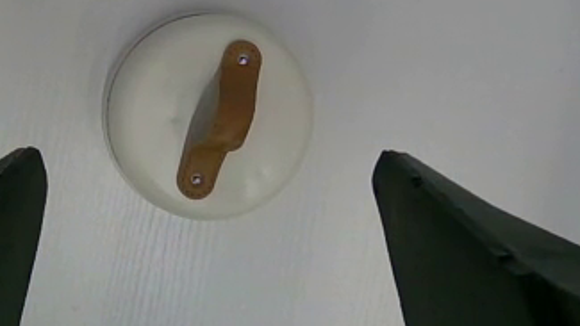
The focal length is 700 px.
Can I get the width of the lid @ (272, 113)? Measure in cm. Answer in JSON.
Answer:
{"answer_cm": 10.7}
